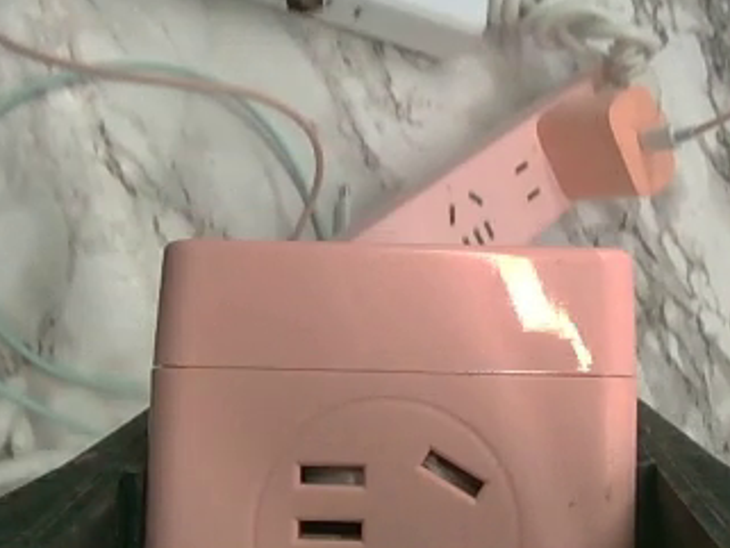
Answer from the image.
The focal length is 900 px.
Could you tell me how far apart the surface at (x=5, y=540) and the surface at (x=173, y=280) really are?

3.5cm

Distance, the surface at (x=123, y=351) to the surface at (x=467, y=187)?

14.6cm

distance from camera to the surface at (x=173, y=280)?

10.9cm

